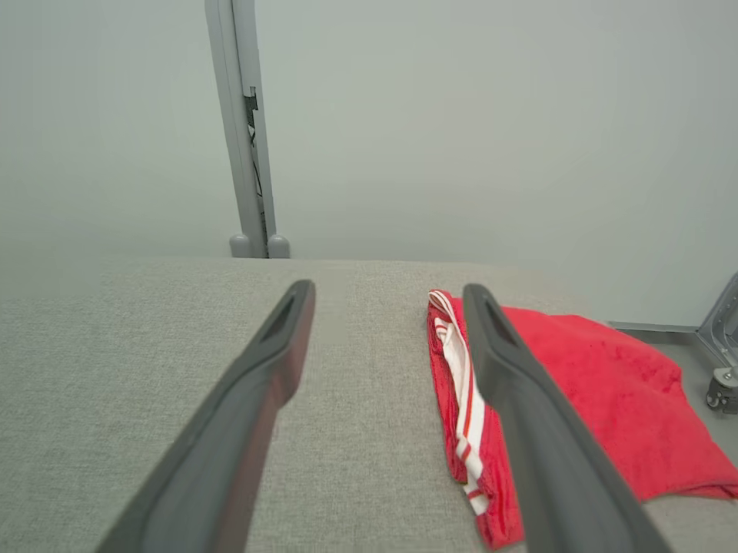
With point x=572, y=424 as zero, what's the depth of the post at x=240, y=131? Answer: 54.9 centimetres
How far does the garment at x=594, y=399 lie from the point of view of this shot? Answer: 25.3 centimetres
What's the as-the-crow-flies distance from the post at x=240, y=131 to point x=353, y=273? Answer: 35.6 centimetres
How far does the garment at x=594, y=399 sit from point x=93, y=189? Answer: 79.5 centimetres
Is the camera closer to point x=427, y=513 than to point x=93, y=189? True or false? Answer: true
